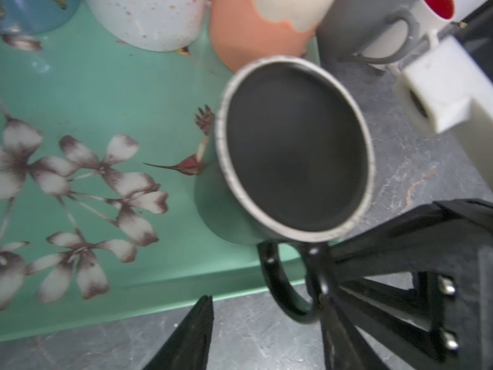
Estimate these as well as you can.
TCP lateral offset to the green tray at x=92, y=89: Left: 0.123m.
in-plane offset from the gripper axis to the larger mug at x=284, y=180: Right: 0.008m and up: 0.048m.
the larger mug at x=284, y=180 ahead of fingertips along the tool axis: 0.019m.
